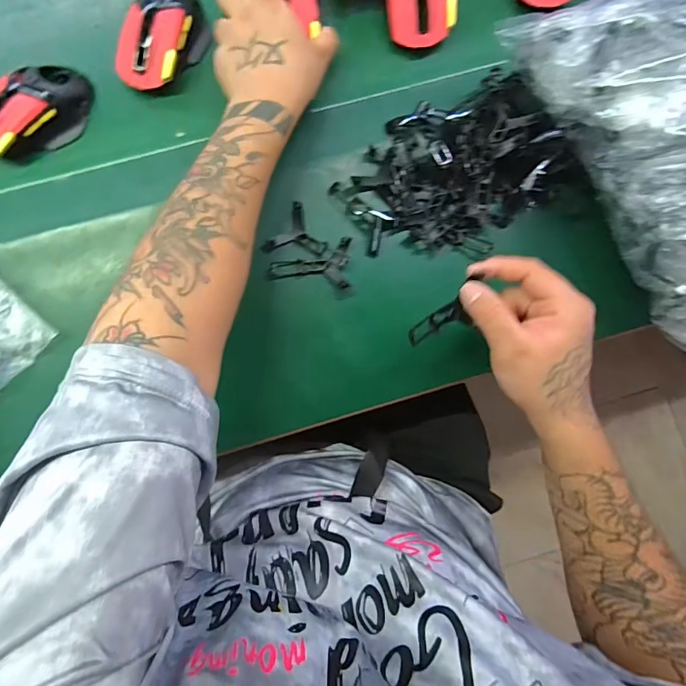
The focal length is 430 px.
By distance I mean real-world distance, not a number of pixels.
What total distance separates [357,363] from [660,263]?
0.269 metres

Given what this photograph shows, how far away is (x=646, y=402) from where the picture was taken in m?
1.166

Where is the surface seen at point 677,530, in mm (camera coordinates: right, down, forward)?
(837, 465, 1194)

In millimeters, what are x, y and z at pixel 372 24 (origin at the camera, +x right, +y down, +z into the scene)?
(30, -332, 420)

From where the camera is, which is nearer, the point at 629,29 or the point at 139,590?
the point at 139,590

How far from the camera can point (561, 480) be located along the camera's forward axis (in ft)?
1.163

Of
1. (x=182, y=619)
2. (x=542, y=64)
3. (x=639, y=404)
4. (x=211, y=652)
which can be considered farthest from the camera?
(x=639, y=404)

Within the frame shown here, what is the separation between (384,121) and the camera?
0.417 m

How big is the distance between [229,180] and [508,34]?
0.902ft

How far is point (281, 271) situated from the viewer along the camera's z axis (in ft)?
1.325

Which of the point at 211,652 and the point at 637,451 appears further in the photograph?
the point at 637,451

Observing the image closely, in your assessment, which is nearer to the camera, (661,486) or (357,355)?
(357,355)

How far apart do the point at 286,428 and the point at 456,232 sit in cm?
25.0

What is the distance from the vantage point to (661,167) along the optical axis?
0.343 m

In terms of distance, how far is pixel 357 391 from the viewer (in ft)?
1.355

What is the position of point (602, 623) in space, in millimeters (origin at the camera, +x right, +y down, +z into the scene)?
(195, 212, 363)

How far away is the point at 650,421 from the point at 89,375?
52.13 inches

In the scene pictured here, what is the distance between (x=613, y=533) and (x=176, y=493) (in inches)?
12.35

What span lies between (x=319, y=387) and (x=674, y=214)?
32.4cm

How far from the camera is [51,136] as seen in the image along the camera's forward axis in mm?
381

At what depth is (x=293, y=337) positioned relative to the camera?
1.349 ft

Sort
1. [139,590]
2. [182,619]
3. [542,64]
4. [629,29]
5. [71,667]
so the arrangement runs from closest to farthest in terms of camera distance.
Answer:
1. [71,667]
2. [139,590]
3. [182,619]
4. [629,29]
5. [542,64]

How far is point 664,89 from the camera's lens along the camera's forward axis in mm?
322
